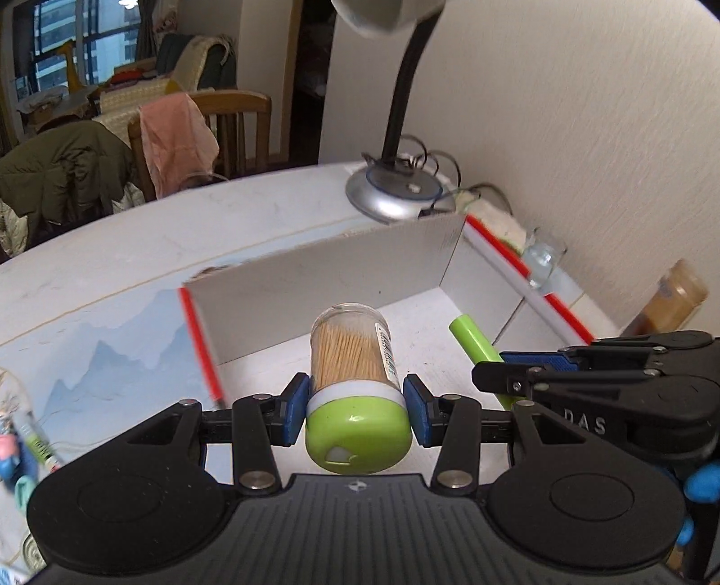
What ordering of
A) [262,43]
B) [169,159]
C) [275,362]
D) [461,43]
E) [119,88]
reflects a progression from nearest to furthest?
[275,362] < [461,43] < [169,159] < [262,43] < [119,88]

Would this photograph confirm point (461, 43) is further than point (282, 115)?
No

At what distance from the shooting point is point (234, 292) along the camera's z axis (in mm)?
245

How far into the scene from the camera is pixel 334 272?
0.292 meters

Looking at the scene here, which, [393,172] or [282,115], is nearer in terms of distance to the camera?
[393,172]

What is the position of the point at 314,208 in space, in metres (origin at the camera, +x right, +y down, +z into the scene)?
(-0.062, -0.137, 0.487)

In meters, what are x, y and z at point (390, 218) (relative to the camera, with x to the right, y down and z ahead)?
(0.050, -0.118, 0.481)

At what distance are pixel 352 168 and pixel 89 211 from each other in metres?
0.949

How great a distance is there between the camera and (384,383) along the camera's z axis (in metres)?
0.128

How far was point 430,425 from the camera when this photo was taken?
10.0cm

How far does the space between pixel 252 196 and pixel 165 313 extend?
24.6cm

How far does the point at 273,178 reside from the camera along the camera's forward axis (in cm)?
53.4

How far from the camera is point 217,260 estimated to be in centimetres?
38.7

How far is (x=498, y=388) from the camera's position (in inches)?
6.66

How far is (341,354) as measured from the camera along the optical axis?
0.142 meters

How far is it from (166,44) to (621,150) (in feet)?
13.544

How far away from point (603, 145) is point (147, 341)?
2.242 feet

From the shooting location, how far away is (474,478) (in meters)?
0.060

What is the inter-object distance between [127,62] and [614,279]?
498.9 centimetres

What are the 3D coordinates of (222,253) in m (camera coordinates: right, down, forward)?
(-0.166, -0.058, 0.396)

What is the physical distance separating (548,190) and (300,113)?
9.394ft

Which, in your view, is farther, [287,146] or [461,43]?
[287,146]

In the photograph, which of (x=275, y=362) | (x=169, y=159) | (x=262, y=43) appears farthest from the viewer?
(x=262, y=43)
